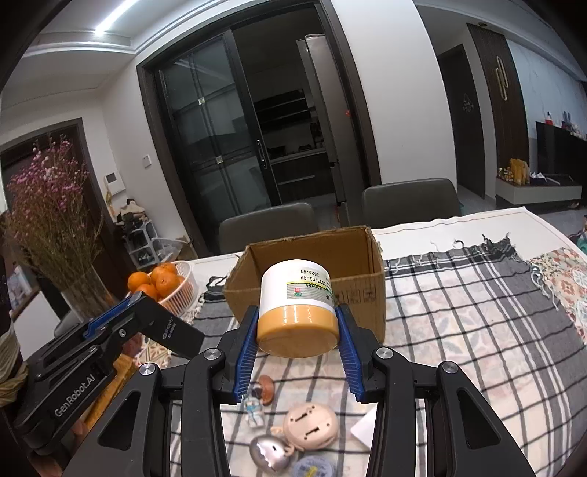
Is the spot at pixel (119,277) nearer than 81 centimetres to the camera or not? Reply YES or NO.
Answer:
NO
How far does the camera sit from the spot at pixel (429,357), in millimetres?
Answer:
281 millimetres
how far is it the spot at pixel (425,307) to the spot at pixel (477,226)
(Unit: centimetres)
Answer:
39.9 centimetres
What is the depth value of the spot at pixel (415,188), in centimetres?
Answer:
68.3 centimetres
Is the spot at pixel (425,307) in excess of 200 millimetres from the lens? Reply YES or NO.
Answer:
YES
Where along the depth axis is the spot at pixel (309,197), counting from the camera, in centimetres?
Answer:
345.3 centimetres
